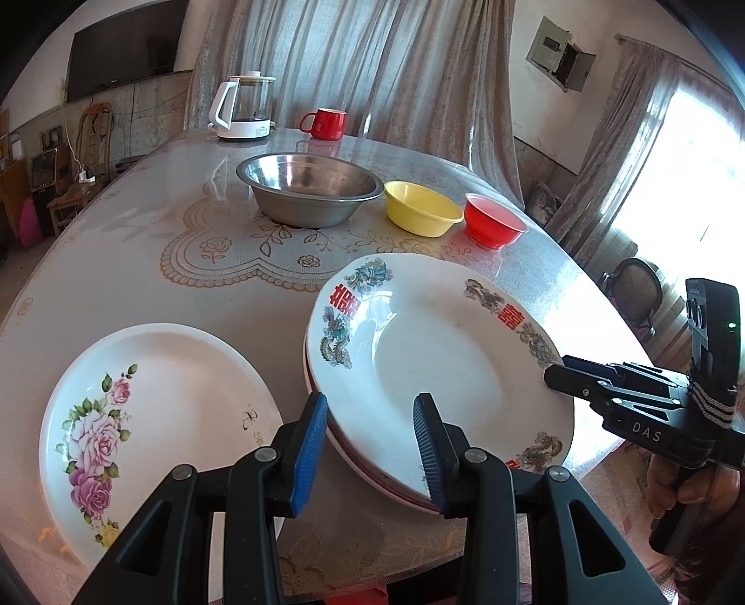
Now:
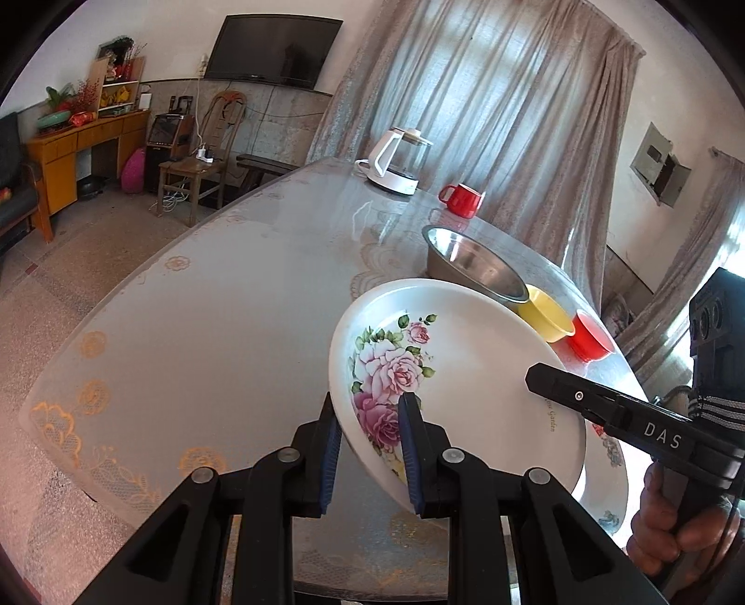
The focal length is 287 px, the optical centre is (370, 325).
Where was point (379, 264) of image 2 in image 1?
[202, 219]
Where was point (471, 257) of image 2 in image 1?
[308, 171]
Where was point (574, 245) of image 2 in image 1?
[478, 142]
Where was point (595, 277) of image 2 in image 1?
[509, 169]
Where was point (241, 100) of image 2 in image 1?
[107, 109]
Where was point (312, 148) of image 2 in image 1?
[185, 128]
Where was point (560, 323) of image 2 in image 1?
[443, 212]
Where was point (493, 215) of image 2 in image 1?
[386, 133]
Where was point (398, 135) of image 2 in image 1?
[234, 83]
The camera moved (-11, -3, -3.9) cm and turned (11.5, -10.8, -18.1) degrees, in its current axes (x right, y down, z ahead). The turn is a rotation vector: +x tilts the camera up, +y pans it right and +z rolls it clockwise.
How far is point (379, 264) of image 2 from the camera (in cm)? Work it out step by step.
Same point in image 1: (202, 219)
Lens distortion: too large to triangulate
Depth by eye ≈ 35.9 cm
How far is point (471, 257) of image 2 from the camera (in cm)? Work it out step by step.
Same point in image 1: (308, 171)
Lens distortion: too large to triangulate
Depth by eye ≈ 41.4 cm
